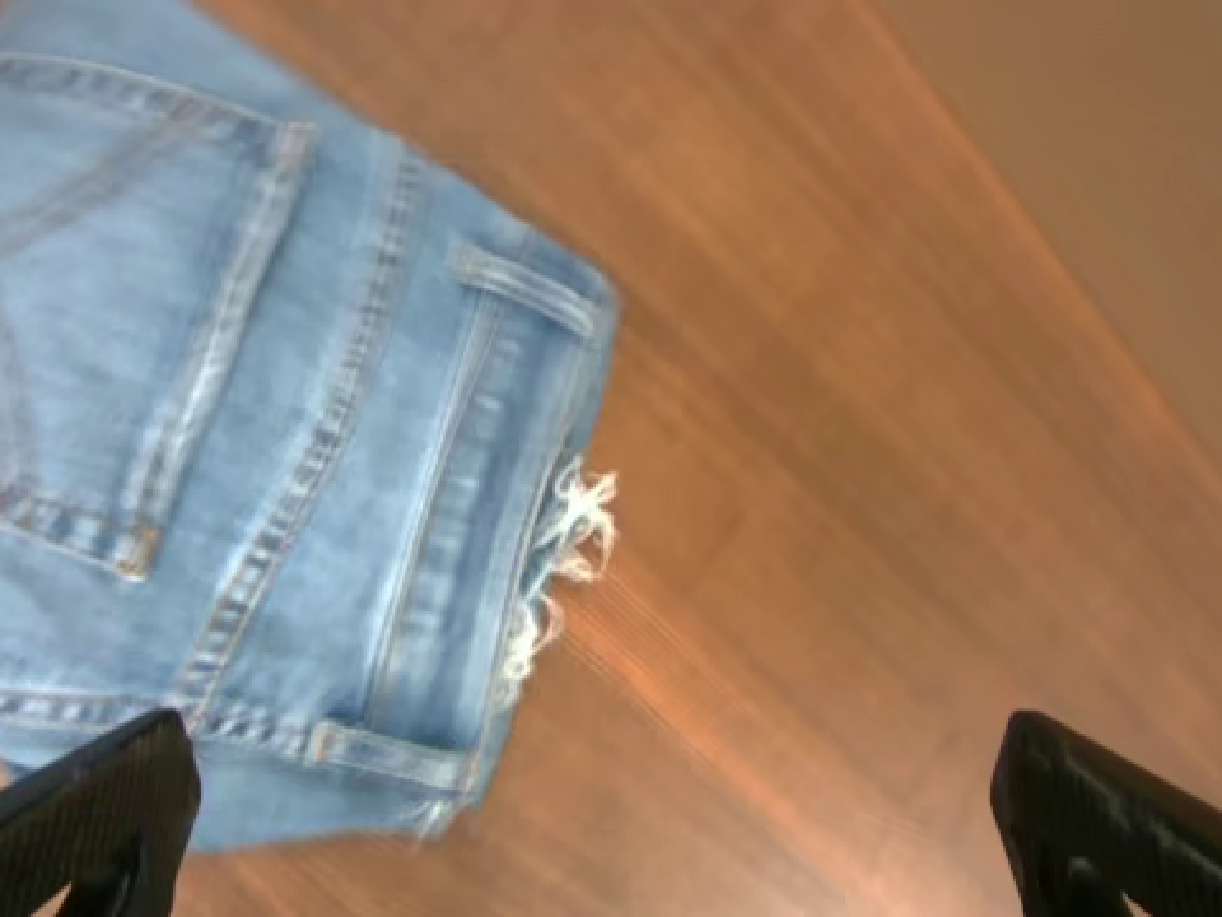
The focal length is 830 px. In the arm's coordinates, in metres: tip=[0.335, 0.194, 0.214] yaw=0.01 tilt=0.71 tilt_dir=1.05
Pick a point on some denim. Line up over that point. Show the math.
Denim: pixel (202, 370)
Where the gripper would land: (367, 643)
Gap right in the image ≈ -0.052 m
Gap up in the image ≈ 0.080 m
Image right, in the arm's axes = (cos(yaw), sin(yaw)) = (cos(0.01), sin(0.01)) = (1.000, 0.010)
Image up, in the arm's axes = (-sin(yaw), cos(yaw)) = (-0.010, 1.000)
Move = gap right × image right + gap up × image up = -0.052 × (1.000, 0.010) + 0.080 × (-0.010, 1.000) = (-0.053, 0.079) m
New position = tip + move = (0.335, 0.194) + (-0.053, 0.079) = (0.282, 0.273) m
Distance to move = √((-0.053)² + 0.079²) = 0.095 m
Lined up already (within 0.02 m)? 0.095 ≥ 0.02, so no
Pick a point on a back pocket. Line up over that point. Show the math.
Back pocket: pixel (8, 378)
Where the gripper would land: (367, 643)
Gap right in the image ≈ -0.101 m
Gap up in the image ≈ 0.074 m
Image right, in the arm's axes = (cos(yaw), sin(yaw)) = (cos(0.01), sin(0.01)) = (1.000, 0.010)
Image up, in the arm's axes = (-sin(yaw), cos(yaw)) = (-0.010, 1.000)
Move = gap right × image right + gap up × image up = -0.101 × (1.000, 0.010) + 0.074 × (-0.010, 1.000) = (-0.102, 0.073) m
New position = tip + move = (0.335, 0.194) + (-0.102, 0.073) = (0.233, 0.267) m
Distance to move = √((-0.102)² + 0.073²) = 0.125 m
Lined up already (within 0.02 m)? 0.125 ≥ 0.02, so no
